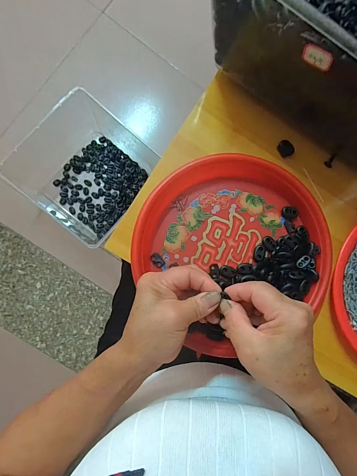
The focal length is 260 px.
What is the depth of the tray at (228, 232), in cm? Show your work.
Opposite edges: (230, 154), (230, 357)
Real size ~ 25.0 cm
Size in the image = 357 - 154 = 203 px
Depth = focal length * real size / size in the image = 260 * 25.0 / 203 = 32.0 cm
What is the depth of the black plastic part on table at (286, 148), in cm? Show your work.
Opposite edges: (285, 139), (285, 158)
Real size ~ 2.5 cm
Size in the image = 158 - 139 = 19 px
Depth = focal length * real size / size in the image = 260 * 2.5 / 19 = 34.2 cm
